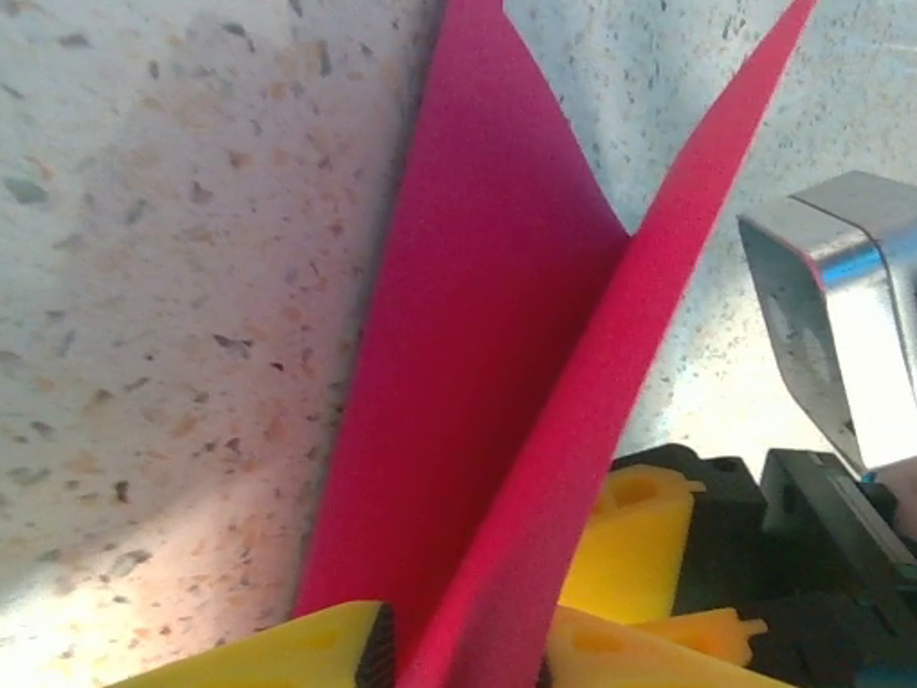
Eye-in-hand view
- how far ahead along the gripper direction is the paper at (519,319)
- 0.068 metres or so.
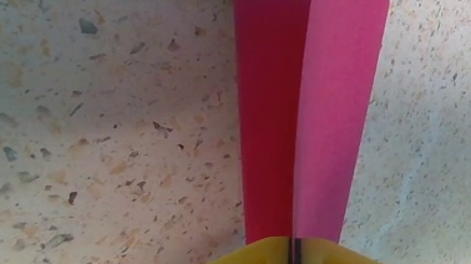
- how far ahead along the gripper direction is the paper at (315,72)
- 0.058 metres or so.
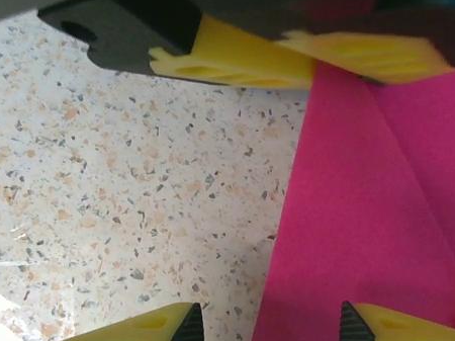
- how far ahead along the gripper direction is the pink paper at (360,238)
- 0.040 metres or so.
